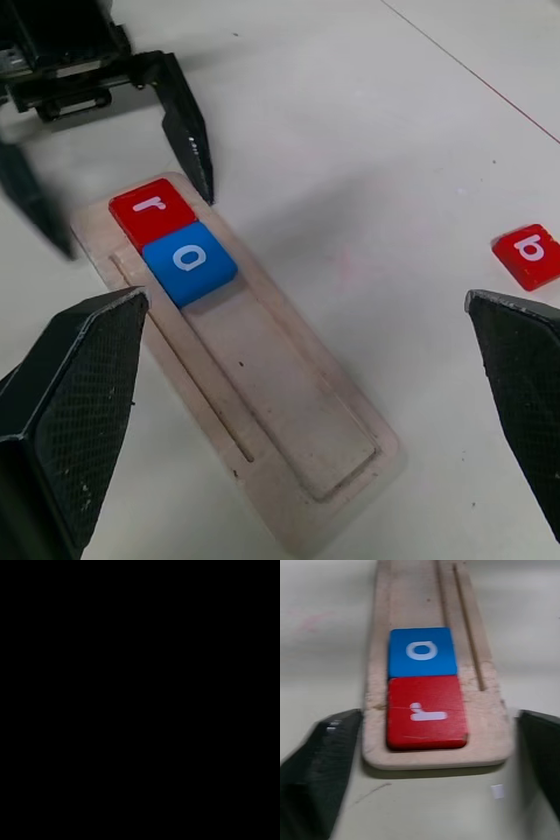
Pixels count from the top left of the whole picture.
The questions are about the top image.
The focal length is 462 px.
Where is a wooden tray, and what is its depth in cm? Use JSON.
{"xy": [287, 420], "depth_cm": 19.1}
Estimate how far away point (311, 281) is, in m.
0.222
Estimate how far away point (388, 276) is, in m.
0.228
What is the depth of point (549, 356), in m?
0.073
